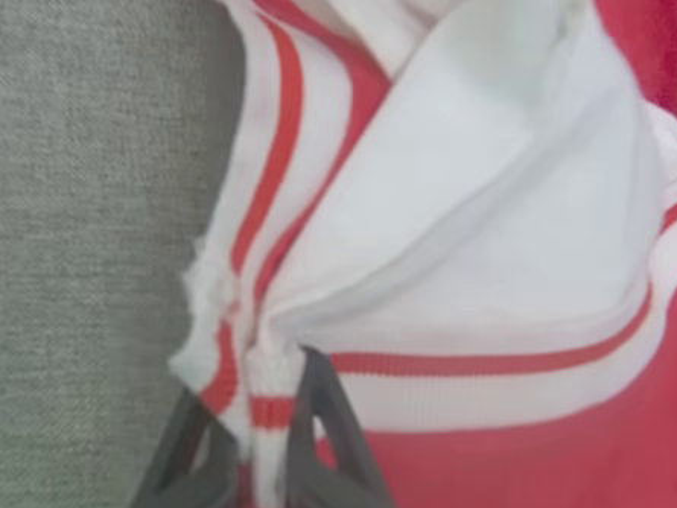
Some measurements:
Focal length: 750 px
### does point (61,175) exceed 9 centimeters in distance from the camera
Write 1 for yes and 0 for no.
1

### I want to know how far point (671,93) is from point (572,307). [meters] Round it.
Best guess: 0.09 meters.

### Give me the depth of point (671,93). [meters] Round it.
Depth: 0.19 meters.

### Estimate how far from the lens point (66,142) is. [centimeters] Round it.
That's 14 centimeters.

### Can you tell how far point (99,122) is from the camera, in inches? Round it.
6 inches.

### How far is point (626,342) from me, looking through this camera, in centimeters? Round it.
Depth: 14 centimeters.

